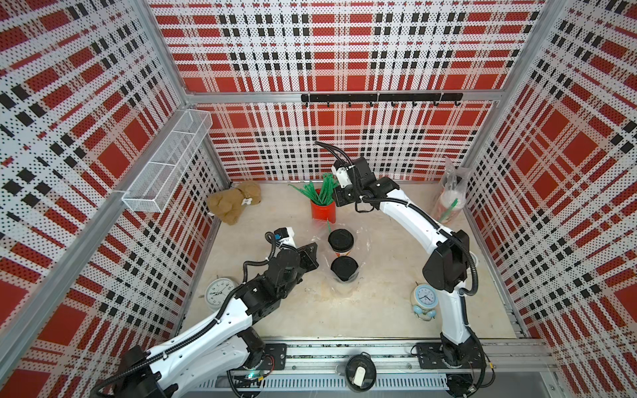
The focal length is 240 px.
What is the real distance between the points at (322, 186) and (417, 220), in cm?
48.5
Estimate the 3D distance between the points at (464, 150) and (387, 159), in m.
0.35
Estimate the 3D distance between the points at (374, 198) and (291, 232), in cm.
25.2
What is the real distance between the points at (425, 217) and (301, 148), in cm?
73.7
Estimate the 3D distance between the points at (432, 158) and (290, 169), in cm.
70.3
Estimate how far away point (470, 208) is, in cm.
117.6
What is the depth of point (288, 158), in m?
1.18
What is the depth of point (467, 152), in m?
1.13
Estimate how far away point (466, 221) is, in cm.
108.1
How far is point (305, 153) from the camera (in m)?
1.16
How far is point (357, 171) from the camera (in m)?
0.67
